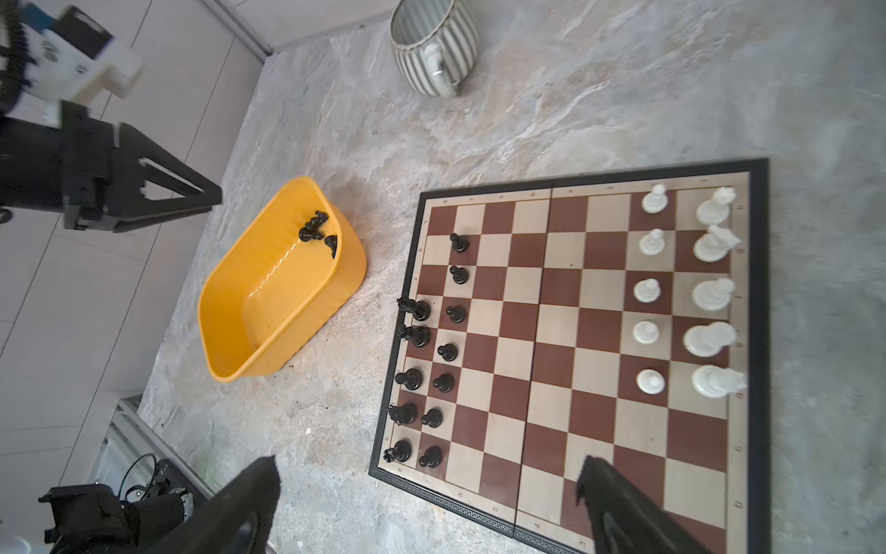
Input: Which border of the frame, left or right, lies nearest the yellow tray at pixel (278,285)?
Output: left
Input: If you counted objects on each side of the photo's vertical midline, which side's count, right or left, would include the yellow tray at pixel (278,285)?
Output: left
